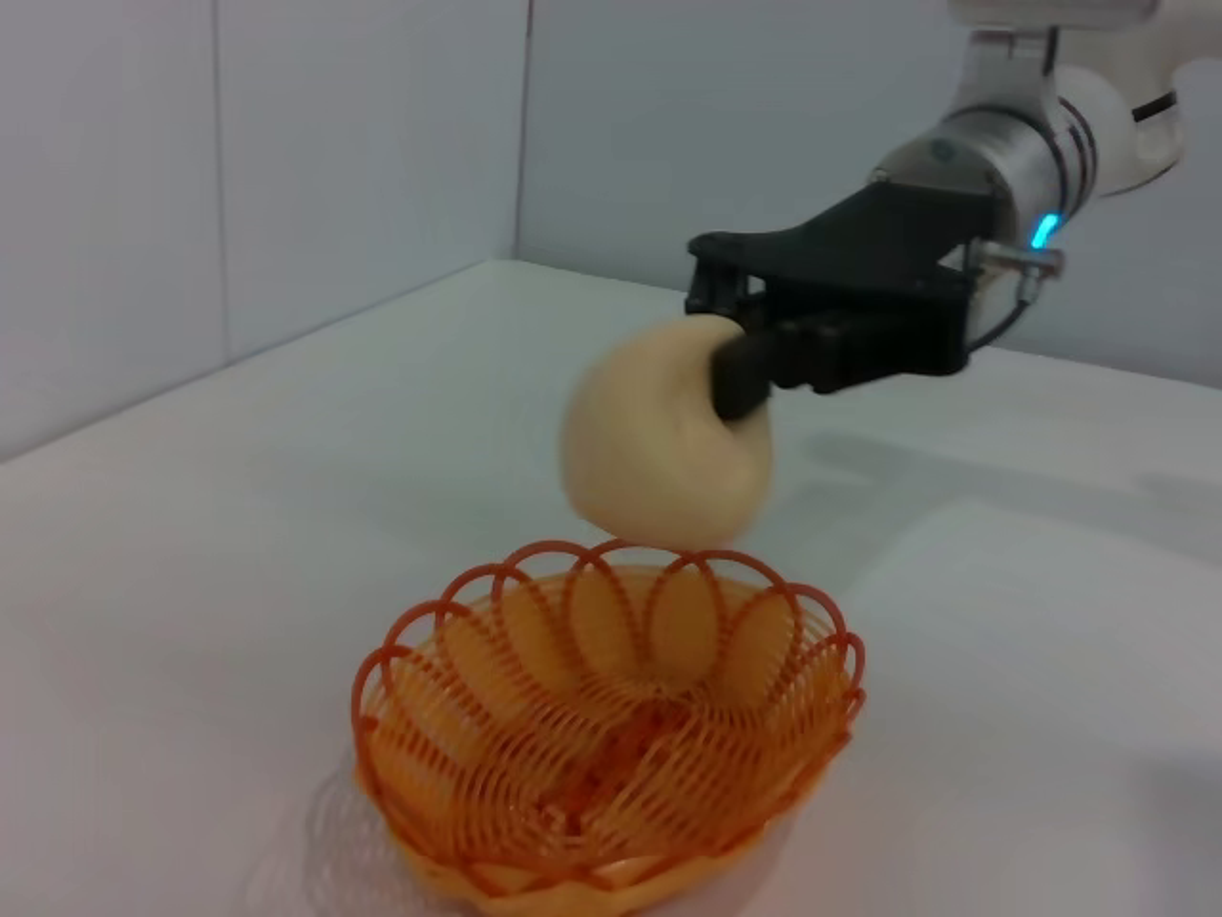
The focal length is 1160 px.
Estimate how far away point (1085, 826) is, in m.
0.379
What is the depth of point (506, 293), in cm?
88.6
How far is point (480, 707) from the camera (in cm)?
35.8
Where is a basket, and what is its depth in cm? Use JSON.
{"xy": [608, 734], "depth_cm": 36.4}
